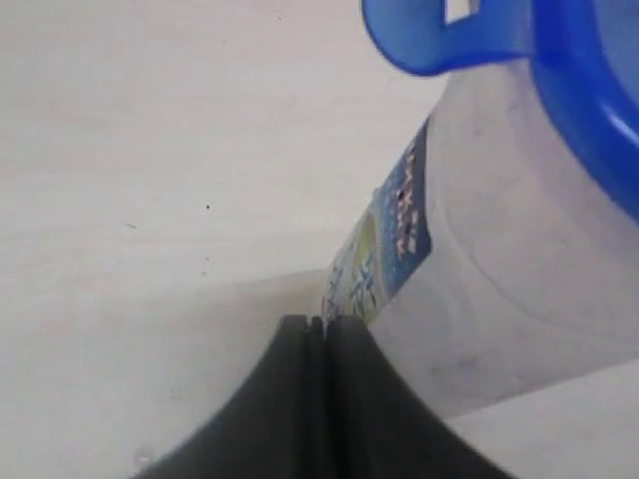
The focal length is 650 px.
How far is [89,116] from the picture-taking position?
27.2 cm

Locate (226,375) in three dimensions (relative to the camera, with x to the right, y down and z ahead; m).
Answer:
(-0.034, 0.049, 0.239)

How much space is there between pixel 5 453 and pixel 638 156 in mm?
204

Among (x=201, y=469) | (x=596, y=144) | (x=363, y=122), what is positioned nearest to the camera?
(x=201, y=469)

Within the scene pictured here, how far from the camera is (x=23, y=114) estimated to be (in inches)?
10.44

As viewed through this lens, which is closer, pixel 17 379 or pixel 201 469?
pixel 201 469

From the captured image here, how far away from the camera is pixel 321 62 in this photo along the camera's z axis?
0.319 metres

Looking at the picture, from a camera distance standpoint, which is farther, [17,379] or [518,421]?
[518,421]

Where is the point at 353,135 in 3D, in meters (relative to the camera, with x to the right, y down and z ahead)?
(0.016, -0.049, 0.304)

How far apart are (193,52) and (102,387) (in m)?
0.157

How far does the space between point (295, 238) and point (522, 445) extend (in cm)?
12.2

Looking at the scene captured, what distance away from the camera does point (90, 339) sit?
0.233 meters

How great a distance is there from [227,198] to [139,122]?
0.051 m

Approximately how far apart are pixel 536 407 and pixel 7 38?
269 millimetres

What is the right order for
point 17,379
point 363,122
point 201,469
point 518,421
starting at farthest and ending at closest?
point 363,122
point 518,421
point 17,379
point 201,469

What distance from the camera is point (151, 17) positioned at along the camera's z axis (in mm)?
304

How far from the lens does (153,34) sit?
0.300m

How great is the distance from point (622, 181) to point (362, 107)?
0.747 ft

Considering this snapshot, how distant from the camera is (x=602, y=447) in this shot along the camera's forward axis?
0.265 meters

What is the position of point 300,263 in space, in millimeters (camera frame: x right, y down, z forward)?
(-8, 10, 267)

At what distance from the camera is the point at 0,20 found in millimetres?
282

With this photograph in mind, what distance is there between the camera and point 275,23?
323mm

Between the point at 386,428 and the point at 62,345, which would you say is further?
the point at 62,345
